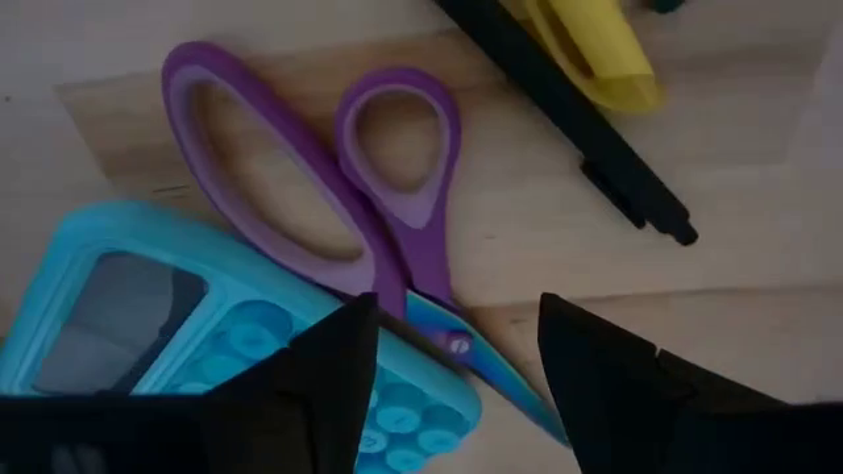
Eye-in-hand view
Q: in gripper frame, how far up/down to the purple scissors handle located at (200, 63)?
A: up by 6.1 cm
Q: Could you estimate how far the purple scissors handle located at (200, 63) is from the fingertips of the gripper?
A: 9.3 cm
